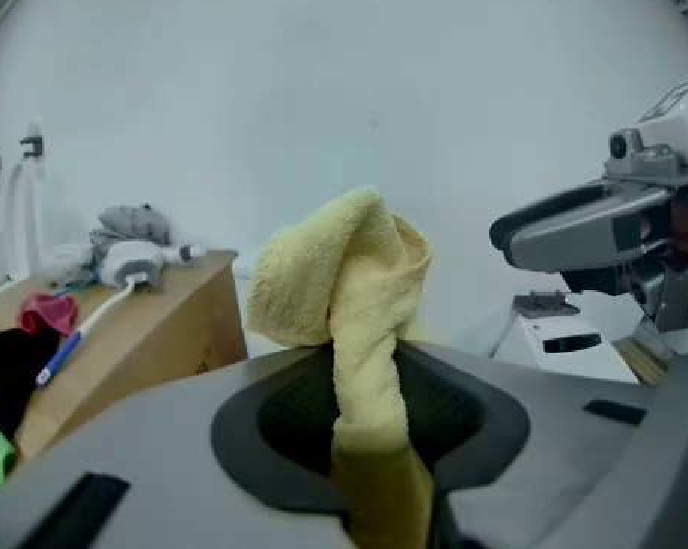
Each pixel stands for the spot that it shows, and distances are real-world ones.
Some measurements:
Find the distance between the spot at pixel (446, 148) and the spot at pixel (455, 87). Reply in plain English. About 7.0 inches.
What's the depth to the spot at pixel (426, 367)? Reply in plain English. The depth is 3.2 inches.
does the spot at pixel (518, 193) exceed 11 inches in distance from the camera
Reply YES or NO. YES
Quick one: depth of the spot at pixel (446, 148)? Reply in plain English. Roughly 20.2 inches from the viewpoint.
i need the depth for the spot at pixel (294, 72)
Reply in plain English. 18.0 inches, roughly.
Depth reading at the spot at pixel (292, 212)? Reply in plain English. Looks like 25.1 inches.
